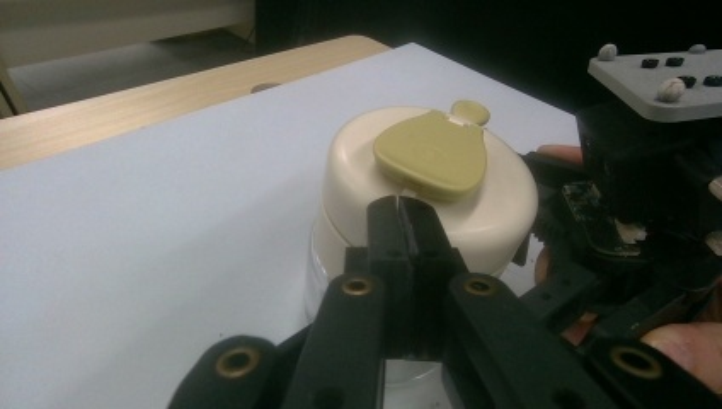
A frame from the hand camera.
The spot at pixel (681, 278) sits 10.7 centimeters from the camera.
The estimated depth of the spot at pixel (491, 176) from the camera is 11.7 centimeters.
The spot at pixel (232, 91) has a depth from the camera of 40.8 centimeters.
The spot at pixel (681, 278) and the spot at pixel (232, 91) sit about 40.9 centimeters from each other.
